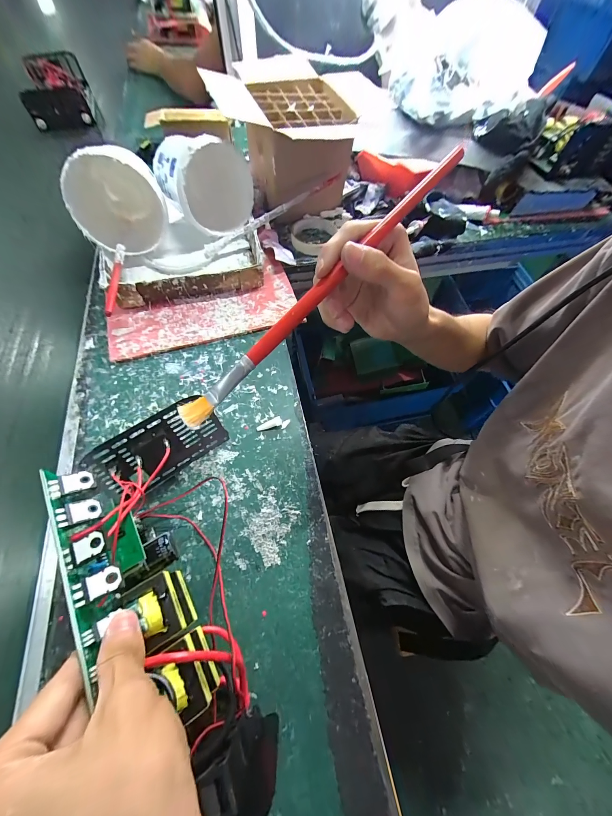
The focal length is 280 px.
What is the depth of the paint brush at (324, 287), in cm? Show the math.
Edge pixels: (182, 422), (463, 157)
Physical size parallel to the image plane ~ 25.8 cm
Size in the image = sqrt((463 - 182)**2 + (422 - 157)**2) = 386 px
Depth = focal length * physical size / size in the image = 280 * 25.8 / 386 = 18.7 cm
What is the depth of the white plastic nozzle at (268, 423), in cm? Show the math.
Edge pixels: (256, 428), (282, 421)
Physical size parallel to the image plane ~ 3.4 cm
Size in the image = sqrt((282 - 256)**2 + (428 - 421)**2) = 27 px
Depth = focal length * physical size / size in the image = 280 * 3.4 / 27 = 35.3 cm
